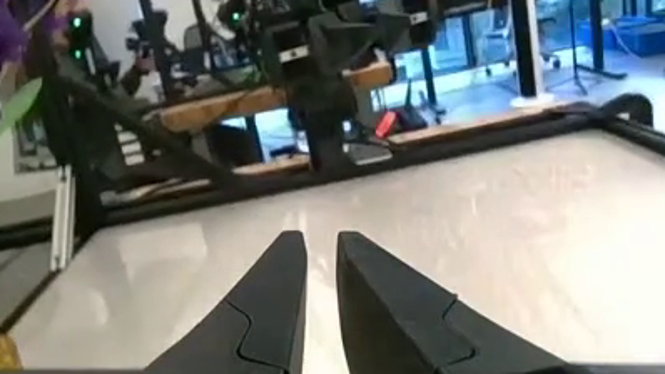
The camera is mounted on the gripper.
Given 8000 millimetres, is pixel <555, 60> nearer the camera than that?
Yes
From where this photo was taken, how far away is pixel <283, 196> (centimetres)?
79.2 centimetres
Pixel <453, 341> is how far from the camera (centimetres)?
6.6 centimetres
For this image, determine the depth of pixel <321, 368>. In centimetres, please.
40.2 centimetres
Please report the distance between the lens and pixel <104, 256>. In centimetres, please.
70.5 centimetres
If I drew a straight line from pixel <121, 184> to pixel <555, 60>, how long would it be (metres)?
4.184 metres
